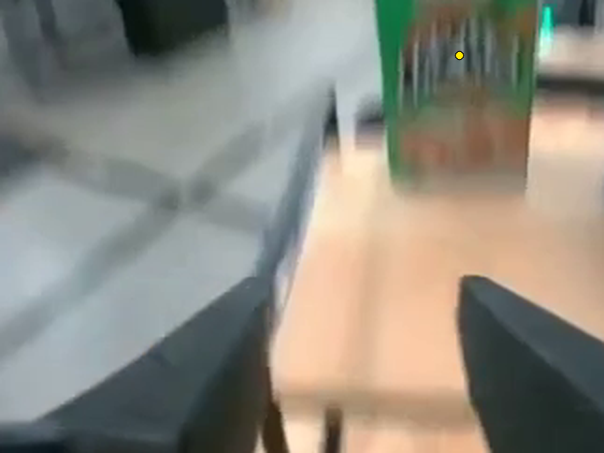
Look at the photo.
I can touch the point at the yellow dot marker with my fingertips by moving 2 in right, 1 in up and 8 in forward.
